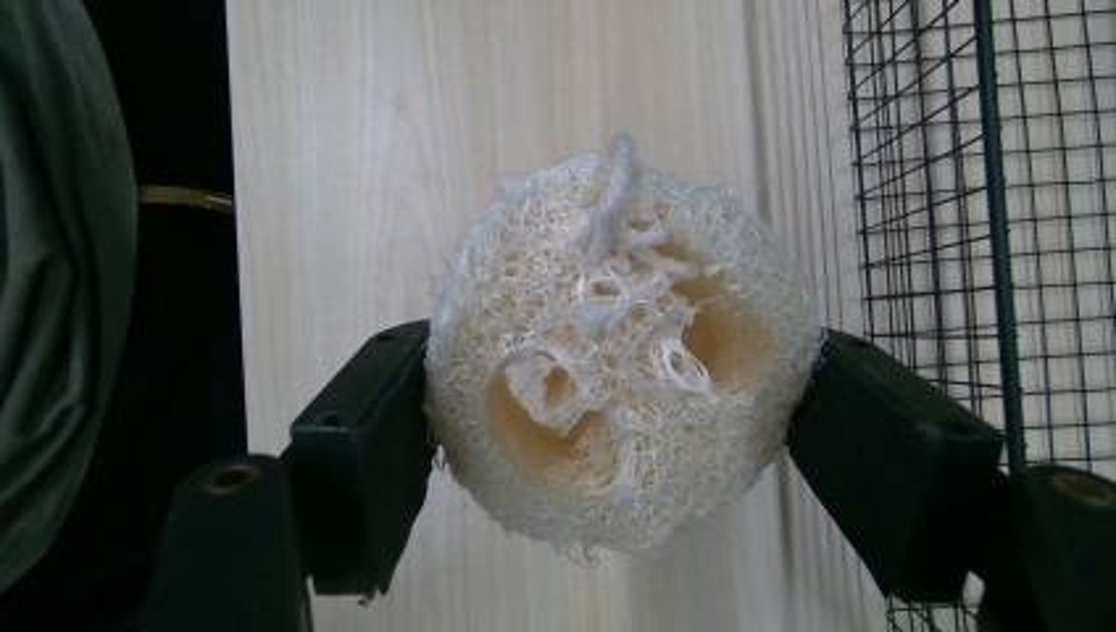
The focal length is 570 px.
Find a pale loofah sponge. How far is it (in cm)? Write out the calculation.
Pixel: (625, 335)
Edge pixels: (524, 529), (701, 191)
Span in the image = √((701 - 524)² + (529 - 191)²) = 382 px
Real span ≈ 5.1 cm
Distance = focal length × real span / span in the image = 570 × 5.1 / 382 = 7.6 cm
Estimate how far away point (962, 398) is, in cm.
21.6
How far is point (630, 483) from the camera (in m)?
0.075
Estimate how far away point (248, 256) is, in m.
0.226
